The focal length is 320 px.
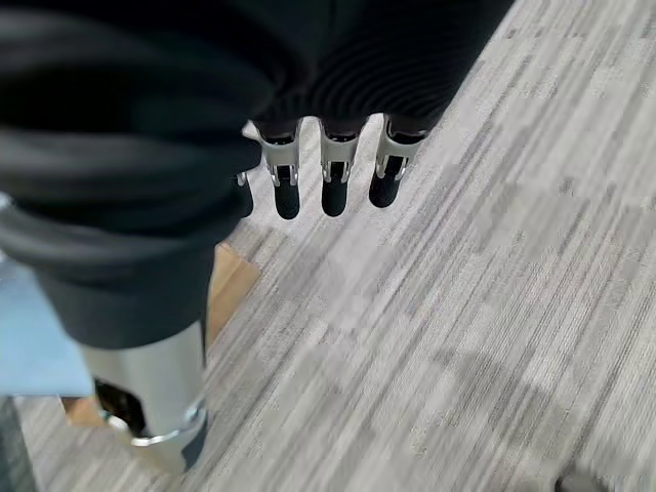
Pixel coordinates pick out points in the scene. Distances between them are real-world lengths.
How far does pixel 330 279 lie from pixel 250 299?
0.643ft

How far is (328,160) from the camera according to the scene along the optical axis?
0.496 ft

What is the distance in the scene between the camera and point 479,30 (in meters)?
0.066

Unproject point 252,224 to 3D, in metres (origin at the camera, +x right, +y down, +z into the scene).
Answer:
(-0.152, -0.093, 0.820)

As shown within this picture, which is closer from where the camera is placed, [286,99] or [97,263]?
[97,263]

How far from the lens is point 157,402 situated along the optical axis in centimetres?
6.6

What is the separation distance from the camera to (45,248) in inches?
1.95

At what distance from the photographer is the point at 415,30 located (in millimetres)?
64

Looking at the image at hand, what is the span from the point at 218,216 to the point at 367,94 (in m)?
0.049

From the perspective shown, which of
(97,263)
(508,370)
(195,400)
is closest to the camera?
(97,263)

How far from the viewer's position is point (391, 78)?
0.075 metres

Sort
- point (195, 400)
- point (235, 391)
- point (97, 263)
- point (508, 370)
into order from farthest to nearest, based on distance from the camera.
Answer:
point (235, 391) → point (508, 370) → point (195, 400) → point (97, 263)

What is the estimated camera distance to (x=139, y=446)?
70 mm

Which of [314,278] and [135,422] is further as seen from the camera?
[314,278]

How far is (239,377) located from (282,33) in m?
0.704

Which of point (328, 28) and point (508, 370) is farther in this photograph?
point (508, 370)

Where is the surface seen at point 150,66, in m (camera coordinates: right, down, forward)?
(-0.022, -0.027, 0.044)

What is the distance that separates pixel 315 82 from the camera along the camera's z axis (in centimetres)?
7.3

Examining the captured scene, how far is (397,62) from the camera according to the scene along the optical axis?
0.071 meters

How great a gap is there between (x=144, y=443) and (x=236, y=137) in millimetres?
66

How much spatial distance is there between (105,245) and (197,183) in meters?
0.017

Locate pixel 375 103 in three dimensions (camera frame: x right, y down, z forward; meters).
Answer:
(0.016, -0.040, 0.082)
